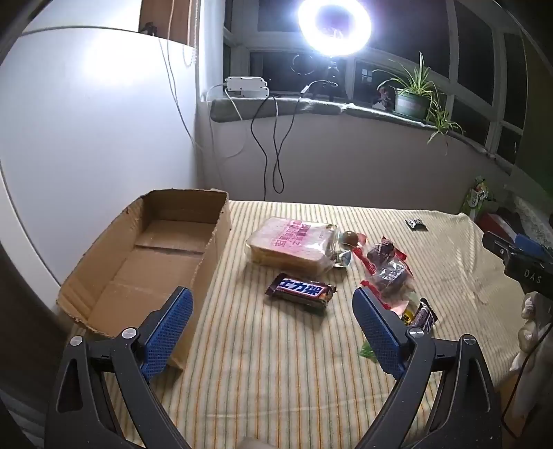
Relative to the photo, should the small dark wrapper @ x=311, y=293 be pushed down or up so it arrives at the striped cloth @ x=275, y=373?
Down.

To place the small dark wrapper @ x=311, y=293 at the cardboard box @ x=166, y=242, which direction across the image would it travel, left or right?
Left.

Is the striped cloth @ x=275, y=373 found to the left or right of the cardboard box @ x=166, y=242 in this wrist-cam image?
Right.

Does the small dark wrapper @ x=311, y=293 have a width above 11 mm? (Y/N)
Y.

For the striped cloth @ x=275, y=373 to reach the cardboard box @ x=166, y=242, which depth direction relative to the camera is needed: farther or closer?
Farther.

Where is the striped cloth @ x=275, y=373 vertically in the frame compared to the cardboard box @ x=166, y=242, up or down?
Down.

